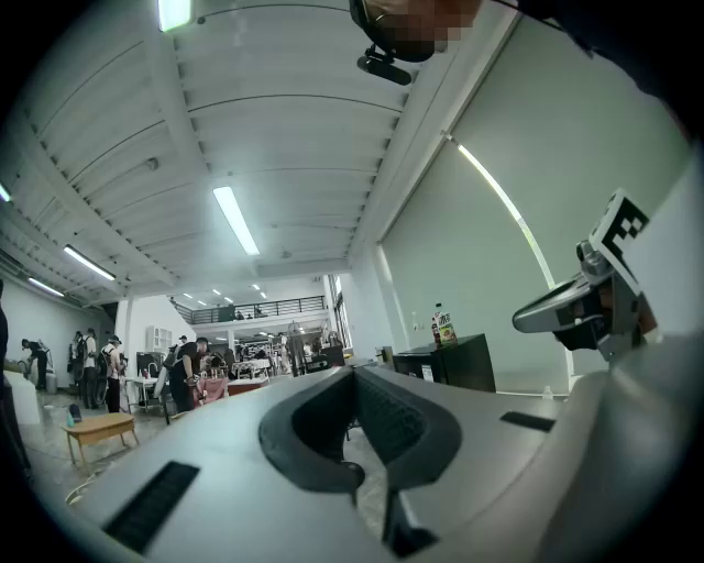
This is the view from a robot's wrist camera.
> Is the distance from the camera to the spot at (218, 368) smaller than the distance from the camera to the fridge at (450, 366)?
no
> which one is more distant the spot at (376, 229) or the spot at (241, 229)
spot at (376, 229)
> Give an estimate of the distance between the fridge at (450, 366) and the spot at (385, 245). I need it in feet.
6.9
